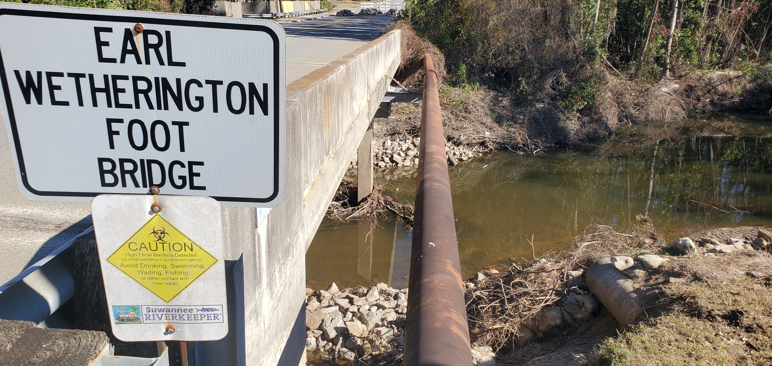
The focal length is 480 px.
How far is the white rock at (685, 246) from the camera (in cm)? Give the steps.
Edge pixels: (671, 246), (694, 243)
Physical size ≈ 34.8 cm
Size in pixels = √((694 − 671)² + (246 − 243)²) = 23 px
Depth = focal length × physical size / size in pixels = 480 × 34.8 / 23 = 726.3 cm
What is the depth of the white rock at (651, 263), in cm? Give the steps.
Edge pixels: (637, 258), (667, 259)
Physical size ≈ 39.5 cm
Size in pixels = √((667 − 637)² + (259 − 258)²) = 30 px
Depth = focal length × physical size / size in pixels = 480 × 39.5 / 30 = 632.0 cm
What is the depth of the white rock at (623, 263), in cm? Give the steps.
Edge pixels: (611, 262), (634, 262)
Physical size ≈ 30.7 cm
Size in pixels = 634 − 611 = 23 px
Depth = focal length × physical size / size in pixels = 480 × 30.7 / 23 = 640.7 cm
